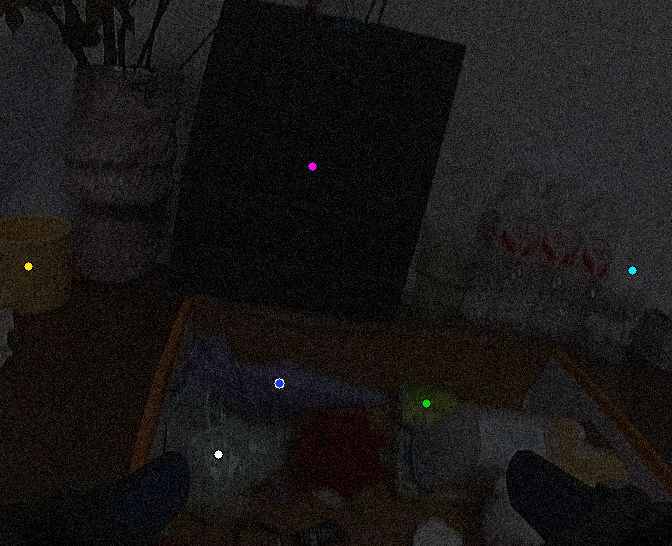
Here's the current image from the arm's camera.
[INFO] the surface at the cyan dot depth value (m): 0.630
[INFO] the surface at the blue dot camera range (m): 0.286
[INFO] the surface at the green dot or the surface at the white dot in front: surface at the white dot
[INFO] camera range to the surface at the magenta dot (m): 0.502
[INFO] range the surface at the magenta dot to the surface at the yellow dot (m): 0.297
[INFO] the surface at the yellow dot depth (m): 0.410
